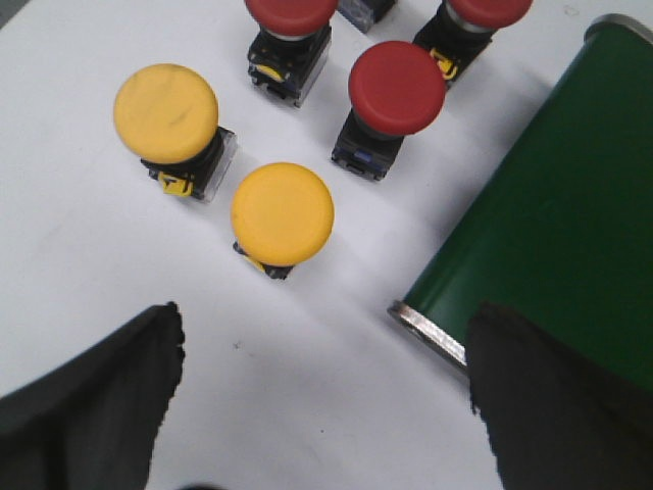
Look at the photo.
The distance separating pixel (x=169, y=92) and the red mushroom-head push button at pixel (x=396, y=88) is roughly 8.6 cm.
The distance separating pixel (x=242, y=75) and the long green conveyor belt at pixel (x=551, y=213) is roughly 16.9 cm.
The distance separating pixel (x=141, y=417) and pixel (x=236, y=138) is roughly 17.5 cm.
